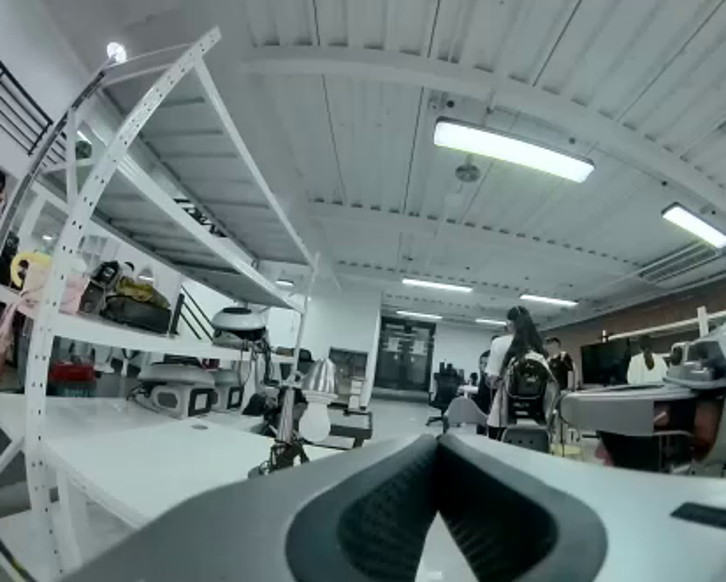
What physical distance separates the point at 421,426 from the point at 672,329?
437.1cm

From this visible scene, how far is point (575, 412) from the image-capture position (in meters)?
0.150

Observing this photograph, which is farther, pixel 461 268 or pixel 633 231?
pixel 461 268

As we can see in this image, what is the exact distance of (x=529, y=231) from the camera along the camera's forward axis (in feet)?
9.192

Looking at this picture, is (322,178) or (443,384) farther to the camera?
(443,384)

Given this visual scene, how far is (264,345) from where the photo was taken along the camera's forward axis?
1.652 meters

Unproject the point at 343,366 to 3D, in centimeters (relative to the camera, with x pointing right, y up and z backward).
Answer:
(-40.9, -148.1, -520.6)

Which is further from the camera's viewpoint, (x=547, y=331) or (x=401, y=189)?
(x=547, y=331)

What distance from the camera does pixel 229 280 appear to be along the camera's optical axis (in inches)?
63.21

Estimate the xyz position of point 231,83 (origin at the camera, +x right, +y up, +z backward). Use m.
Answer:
(-1.000, 1.435, -1.596)

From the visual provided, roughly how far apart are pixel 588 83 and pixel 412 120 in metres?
1.282

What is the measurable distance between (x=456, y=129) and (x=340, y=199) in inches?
74.79

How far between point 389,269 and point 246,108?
3.500 meters

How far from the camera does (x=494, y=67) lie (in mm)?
1239

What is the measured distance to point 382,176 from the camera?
258.9cm

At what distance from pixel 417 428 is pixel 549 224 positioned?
3.679 metres

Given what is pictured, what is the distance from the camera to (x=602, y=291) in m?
3.450

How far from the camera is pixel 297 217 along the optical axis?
3.197 meters

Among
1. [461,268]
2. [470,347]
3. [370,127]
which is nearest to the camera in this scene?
[370,127]

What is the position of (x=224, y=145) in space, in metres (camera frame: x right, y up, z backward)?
(-0.628, 0.625, -1.072)

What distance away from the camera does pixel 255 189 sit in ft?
4.512

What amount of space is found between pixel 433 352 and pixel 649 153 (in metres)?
4.593

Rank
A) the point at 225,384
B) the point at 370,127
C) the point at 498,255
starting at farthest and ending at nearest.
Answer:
the point at 498,255, the point at 370,127, the point at 225,384
